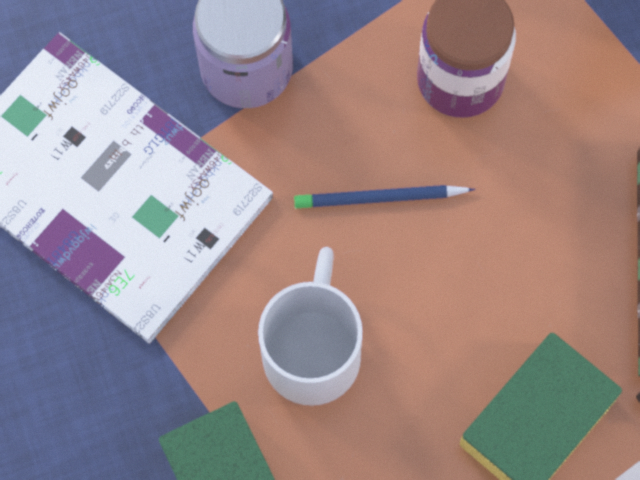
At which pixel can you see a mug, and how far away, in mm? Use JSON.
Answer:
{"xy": [311, 339], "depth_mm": 1275}

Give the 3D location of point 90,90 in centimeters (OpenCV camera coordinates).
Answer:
(-18.1, -11.8, 132.8)

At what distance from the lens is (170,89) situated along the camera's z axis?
1342 millimetres

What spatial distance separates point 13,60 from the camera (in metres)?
1.35

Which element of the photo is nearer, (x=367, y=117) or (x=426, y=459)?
(x=426, y=459)

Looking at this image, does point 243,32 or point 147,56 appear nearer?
point 243,32

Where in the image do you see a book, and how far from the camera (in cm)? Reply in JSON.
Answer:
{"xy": [115, 188], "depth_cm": 130.3}

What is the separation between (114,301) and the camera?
1.28 metres

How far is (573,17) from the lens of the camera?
4.456ft

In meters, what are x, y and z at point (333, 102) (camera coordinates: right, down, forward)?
(0.011, -0.109, 1.338)

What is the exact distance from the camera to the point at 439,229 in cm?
130.5

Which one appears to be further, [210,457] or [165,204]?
[165,204]

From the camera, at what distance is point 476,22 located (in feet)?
4.08

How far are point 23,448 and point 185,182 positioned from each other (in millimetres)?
236

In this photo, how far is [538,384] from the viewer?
1232mm

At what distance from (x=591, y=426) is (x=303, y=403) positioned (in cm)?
21.3

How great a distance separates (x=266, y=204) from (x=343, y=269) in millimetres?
79

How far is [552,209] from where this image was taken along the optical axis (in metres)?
1.31

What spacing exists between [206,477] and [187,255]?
17.7cm
